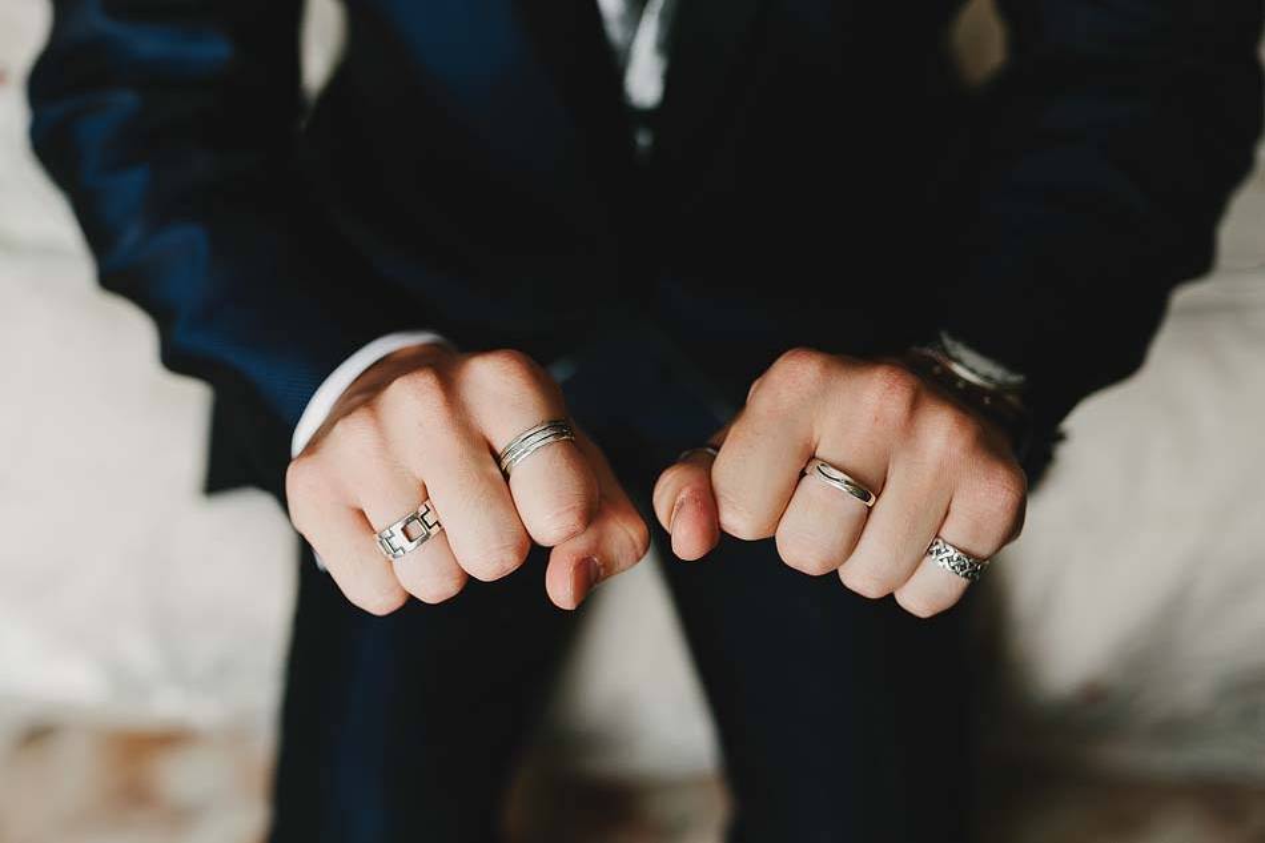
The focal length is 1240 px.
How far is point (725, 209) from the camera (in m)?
0.444
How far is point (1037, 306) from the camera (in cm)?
42.5
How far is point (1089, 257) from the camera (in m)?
0.432
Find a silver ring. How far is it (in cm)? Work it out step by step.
Location: (533, 442)
Edge pixels: (497, 461), (569, 422)
Span in pixels = √((569 − 497)² + (461 − 422)²) = 82 px
Physical span ≈ 2.2 cm
Distance from the camera = focal length × physical span ÷ span in pixels = 1240 × 2.2 ÷ 82 = 33.3 cm
